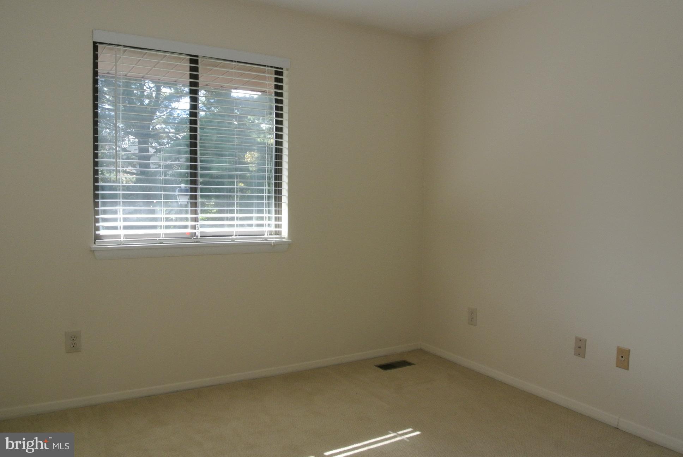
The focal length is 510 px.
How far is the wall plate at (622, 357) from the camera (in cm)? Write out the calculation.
Endpoints: (623, 347), (622, 368)
True size ≈ 11.3 cm
Size in pixels = √((623 - 622)² + (368 - 347)²) = 21 px
Depth = focal length × true size / size in pixels = 510 × 11.3 / 21 = 274.4 cm
